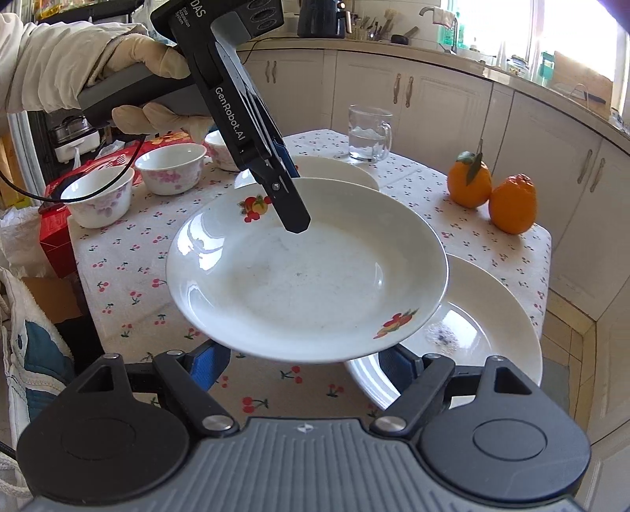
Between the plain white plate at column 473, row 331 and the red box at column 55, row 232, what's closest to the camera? the plain white plate
